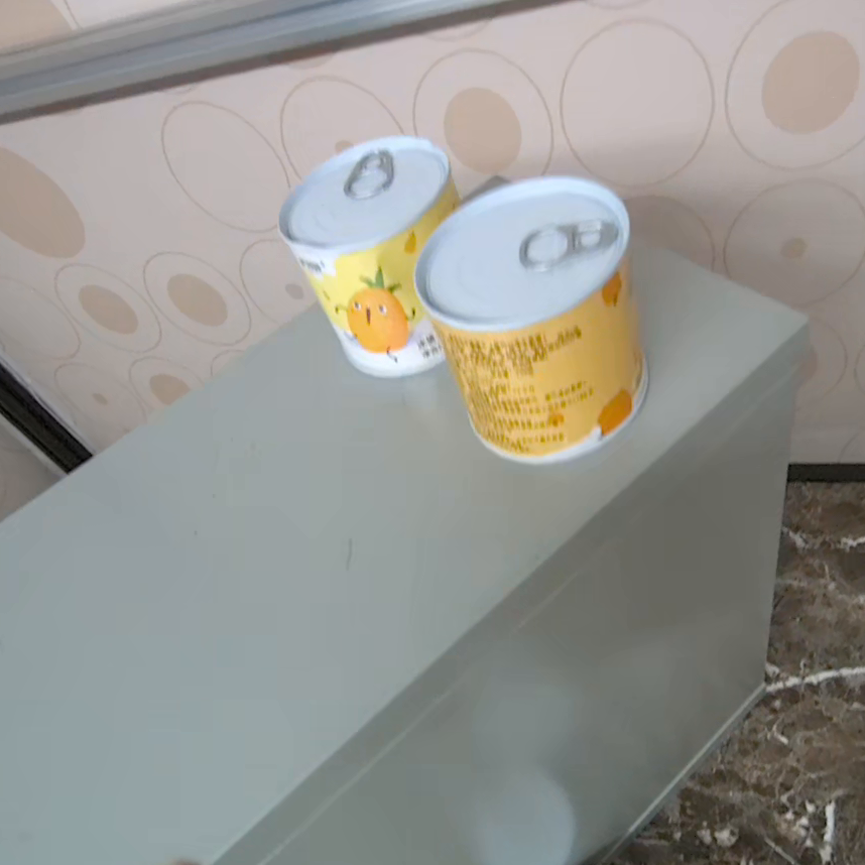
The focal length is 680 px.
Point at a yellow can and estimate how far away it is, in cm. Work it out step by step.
Pixel: (525, 263)
Edges: (439, 332), (636, 310)
Size in pixels = sqrt((636 - 439)**2 + (332 - 310)**2) = 198 px
Actual size ~ 6.6 cm
Distance from the camera = focal length * actual size / size in pixels = 680 * 6.6 / 198 = 22.7 cm
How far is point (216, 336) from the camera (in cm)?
71.4
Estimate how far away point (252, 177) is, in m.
0.560
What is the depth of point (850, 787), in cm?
49.3
